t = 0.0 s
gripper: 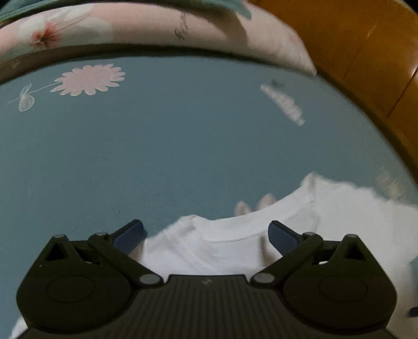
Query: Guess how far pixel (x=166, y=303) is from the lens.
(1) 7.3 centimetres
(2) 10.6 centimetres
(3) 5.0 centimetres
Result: 3
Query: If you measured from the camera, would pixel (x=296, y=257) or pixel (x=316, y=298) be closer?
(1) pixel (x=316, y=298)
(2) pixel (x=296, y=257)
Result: 1
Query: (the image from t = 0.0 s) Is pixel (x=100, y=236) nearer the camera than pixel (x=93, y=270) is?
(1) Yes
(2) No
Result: 2
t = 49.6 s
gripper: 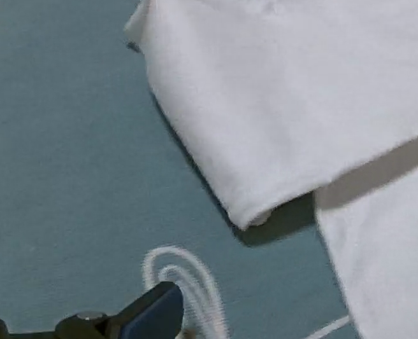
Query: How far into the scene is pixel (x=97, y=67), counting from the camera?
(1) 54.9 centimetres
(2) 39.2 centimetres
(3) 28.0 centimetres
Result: 3
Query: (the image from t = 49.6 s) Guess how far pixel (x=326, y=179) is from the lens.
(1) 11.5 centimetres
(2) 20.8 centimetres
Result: 2
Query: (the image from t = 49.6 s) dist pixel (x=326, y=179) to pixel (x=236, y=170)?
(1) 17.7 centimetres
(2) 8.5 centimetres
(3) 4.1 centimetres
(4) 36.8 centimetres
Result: 3
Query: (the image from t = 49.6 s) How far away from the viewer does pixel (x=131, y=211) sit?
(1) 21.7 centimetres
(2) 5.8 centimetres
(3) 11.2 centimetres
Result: 1
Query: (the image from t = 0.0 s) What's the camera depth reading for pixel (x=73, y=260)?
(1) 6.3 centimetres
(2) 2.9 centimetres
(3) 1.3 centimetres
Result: 1
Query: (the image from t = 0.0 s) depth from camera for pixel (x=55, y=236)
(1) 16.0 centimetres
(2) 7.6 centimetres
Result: 2
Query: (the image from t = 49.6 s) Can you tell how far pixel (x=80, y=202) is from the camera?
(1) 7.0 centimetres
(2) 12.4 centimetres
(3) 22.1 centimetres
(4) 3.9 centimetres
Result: 3
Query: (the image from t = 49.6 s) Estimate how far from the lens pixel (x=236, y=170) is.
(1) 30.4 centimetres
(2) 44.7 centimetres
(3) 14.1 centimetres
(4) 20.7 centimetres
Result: 4
